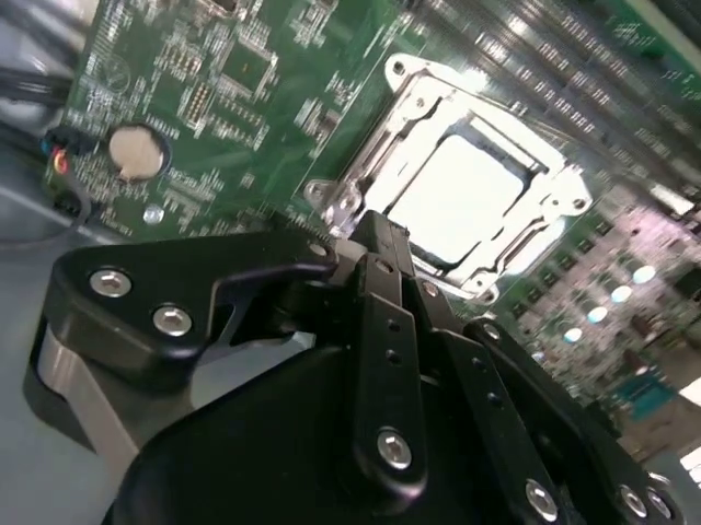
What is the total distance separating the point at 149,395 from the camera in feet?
0.231

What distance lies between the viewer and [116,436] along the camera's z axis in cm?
6.5

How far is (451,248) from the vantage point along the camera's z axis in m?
0.185

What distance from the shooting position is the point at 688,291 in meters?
0.200

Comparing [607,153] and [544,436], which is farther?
[607,153]

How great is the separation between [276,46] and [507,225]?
0.373 feet

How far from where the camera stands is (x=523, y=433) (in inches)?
3.17

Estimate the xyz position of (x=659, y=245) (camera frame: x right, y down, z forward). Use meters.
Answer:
(0.139, -0.006, 0.192)

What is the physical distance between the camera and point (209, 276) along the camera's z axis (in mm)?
86

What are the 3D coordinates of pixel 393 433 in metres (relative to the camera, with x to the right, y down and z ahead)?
(0.007, 0.027, 0.067)

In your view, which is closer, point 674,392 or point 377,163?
point 377,163

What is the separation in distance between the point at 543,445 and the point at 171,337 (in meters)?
0.083

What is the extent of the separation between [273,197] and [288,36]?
0.200 ft

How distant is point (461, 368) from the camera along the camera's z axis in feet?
0.300

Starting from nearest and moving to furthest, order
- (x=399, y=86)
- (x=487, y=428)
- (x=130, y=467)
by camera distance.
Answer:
1. (x=130, y=467)
2. (x=487, y=428)
3. (x=399, y=86)

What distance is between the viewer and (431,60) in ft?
0.507

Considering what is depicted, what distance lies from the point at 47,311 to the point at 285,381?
0.136 ft

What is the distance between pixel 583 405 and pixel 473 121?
0.581 feet

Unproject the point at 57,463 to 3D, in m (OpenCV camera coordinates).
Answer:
(-0.169, 0.118, 0.248)

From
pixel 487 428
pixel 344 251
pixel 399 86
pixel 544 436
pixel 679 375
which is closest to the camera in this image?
pixel 487 428

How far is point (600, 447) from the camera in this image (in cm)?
8.9

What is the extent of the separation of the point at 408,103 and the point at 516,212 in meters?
0.064

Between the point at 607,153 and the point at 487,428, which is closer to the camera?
the point at 487,428
